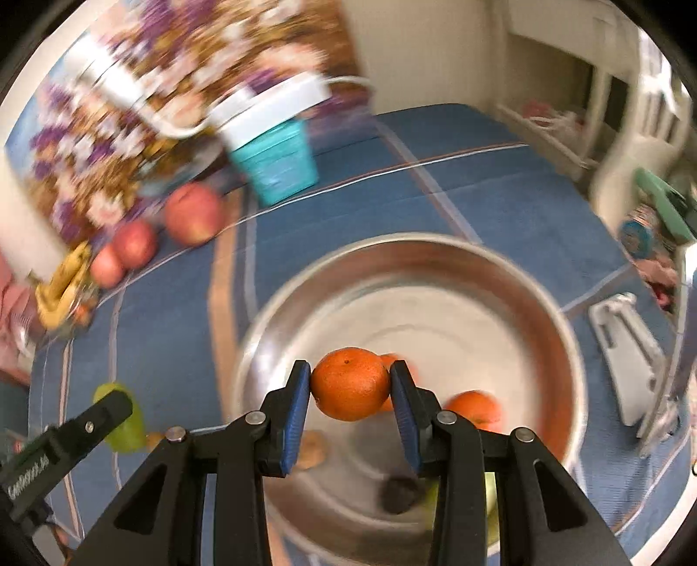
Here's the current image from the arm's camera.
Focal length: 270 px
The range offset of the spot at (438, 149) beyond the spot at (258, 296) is 62 millimetres.
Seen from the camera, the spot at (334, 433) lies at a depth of 168 millimetres.
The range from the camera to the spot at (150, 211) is 317 millimetres.
